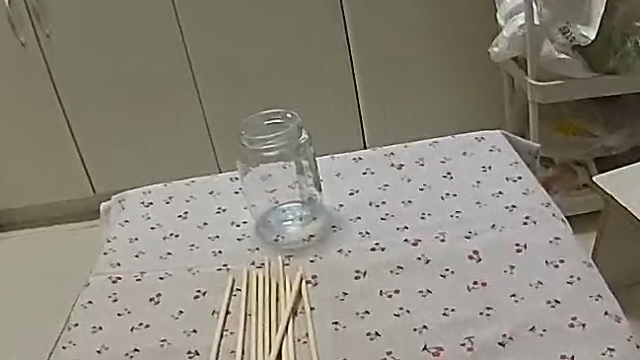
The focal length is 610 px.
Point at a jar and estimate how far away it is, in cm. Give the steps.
Location: (277, 165)
Opposite edges: (241, 189), (318, 172)
Size in pixels = √((318 − 241)² + (189 − 172)²) = 79 px
Physical size ≈ 8.3 cm
Depth = focal length × physical size ÷ size in pixels = 610 × 8.3 ÷ 79 = 64.1 cm
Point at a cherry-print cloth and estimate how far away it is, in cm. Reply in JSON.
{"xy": [459, 298], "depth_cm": 52.5}
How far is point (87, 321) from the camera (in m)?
0.60
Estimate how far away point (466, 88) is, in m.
1.34
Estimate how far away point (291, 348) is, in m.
0.52
